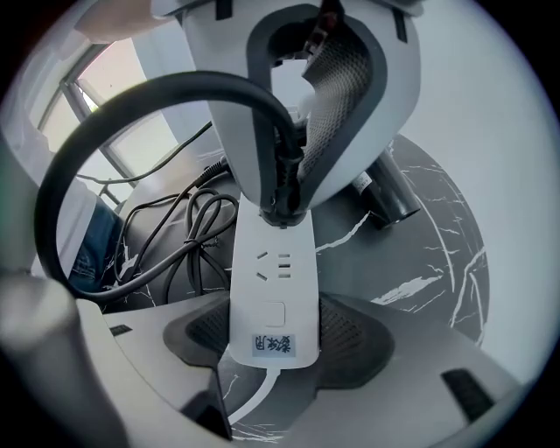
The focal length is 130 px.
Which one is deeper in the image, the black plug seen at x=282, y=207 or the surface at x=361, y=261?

Probably the surface at x=361, y=261.

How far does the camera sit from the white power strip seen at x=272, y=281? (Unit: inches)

That's 3.2 in.

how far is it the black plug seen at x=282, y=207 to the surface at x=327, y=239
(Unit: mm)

About 72 mm.

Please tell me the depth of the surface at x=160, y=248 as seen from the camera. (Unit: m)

That's 0.135 m.

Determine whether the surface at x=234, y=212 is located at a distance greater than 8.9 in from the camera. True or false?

false

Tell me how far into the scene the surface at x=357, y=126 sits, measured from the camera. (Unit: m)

I'd estimate 0.039 m.

